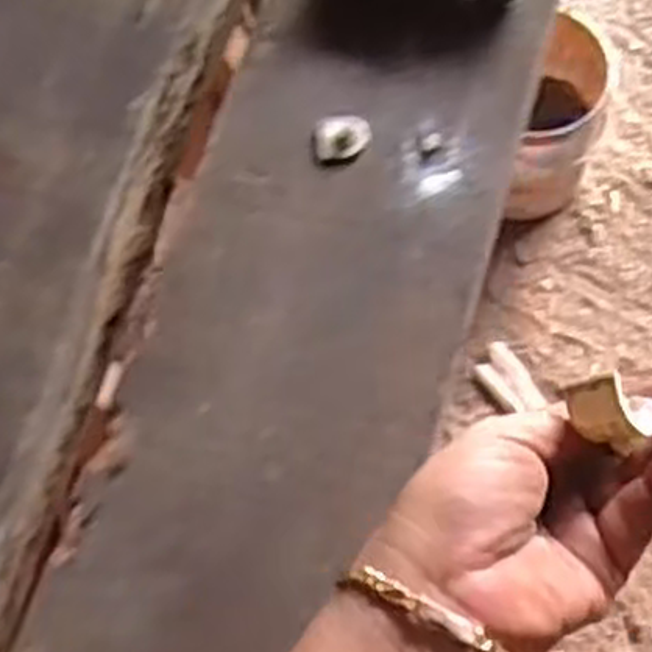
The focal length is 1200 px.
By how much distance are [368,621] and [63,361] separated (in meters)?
0.239

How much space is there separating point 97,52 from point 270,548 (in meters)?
0.262

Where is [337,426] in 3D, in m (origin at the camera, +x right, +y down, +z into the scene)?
(0.005, 0.043, 0.505)

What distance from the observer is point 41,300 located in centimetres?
53.4

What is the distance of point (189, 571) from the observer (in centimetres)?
48.5

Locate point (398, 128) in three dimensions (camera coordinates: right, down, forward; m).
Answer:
(0.034, -0.092, 0.566)

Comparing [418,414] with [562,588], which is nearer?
[562,588]

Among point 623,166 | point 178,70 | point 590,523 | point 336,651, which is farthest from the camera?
point 623,166

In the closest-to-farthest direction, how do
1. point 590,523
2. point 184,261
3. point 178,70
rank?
point 590,523 → point 184,261 → point 178,70

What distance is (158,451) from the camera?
0.507m

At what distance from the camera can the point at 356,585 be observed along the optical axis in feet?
1.166

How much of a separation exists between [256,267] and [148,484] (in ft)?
0.363

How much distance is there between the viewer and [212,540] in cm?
49.0

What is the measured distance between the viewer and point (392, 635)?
0.346 meters

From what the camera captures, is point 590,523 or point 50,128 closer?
point 590,523

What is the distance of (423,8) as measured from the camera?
0.581 meters

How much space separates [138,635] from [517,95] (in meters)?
0.301

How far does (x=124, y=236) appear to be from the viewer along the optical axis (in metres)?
0.574

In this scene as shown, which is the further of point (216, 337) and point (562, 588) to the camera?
point (216, 337)

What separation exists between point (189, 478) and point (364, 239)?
0.134m

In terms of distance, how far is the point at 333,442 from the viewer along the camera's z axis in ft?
1.647

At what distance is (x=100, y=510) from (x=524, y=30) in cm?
29.9

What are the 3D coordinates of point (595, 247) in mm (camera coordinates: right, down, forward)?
(321, -94, 1423)
